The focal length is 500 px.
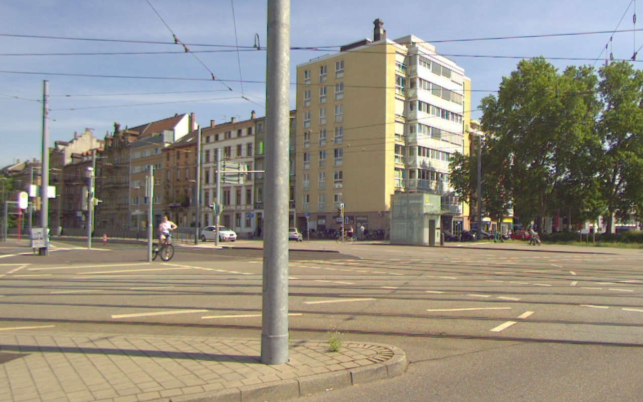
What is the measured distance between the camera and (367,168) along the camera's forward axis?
60.1 meters

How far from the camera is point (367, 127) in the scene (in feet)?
198

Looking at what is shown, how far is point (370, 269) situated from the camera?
50.5 feet

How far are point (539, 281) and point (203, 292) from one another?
8222 mm

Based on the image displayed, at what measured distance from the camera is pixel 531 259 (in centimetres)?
2066

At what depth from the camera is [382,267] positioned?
644 inches

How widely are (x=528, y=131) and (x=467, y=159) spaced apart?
7.24m

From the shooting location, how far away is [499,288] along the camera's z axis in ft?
35.3

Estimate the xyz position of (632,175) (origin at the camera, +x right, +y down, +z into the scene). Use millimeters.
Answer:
(32972, -2632, 50727)

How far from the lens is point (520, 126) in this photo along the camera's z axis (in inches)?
2107

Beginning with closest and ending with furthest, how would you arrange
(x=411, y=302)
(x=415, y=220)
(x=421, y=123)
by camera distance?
(x=411, y=302), (x=415, y=220), (x=421, y=123)

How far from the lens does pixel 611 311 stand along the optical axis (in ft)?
25.8

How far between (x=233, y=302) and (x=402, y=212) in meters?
34.8

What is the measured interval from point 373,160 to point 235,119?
2846 cm

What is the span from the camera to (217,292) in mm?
10019

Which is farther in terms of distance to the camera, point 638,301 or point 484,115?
point 484,115

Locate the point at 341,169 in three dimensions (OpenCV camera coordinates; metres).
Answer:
(2.62, -3.83, 63.00)

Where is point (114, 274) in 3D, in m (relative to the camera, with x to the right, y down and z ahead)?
(-5.37, 1.86, 13.56)

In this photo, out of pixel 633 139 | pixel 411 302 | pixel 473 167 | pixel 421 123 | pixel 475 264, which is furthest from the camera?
pixel 421 123

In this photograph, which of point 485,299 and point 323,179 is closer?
point 485,299

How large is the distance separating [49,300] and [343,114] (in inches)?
2204

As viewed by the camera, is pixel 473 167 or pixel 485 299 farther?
pixel 473 167

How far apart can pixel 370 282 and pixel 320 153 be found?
54.6m
